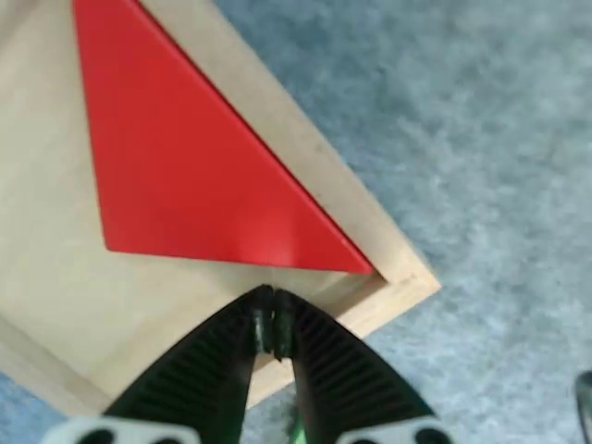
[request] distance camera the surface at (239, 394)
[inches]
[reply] 3.8in.
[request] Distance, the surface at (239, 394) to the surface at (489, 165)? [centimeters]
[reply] 8.5cm.
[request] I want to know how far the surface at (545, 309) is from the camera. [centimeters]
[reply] 12.8cm.
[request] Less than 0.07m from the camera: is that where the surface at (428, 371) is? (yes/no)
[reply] No.
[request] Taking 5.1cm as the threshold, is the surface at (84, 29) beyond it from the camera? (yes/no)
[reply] Yes.
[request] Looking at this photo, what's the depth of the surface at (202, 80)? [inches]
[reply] 4.0in.
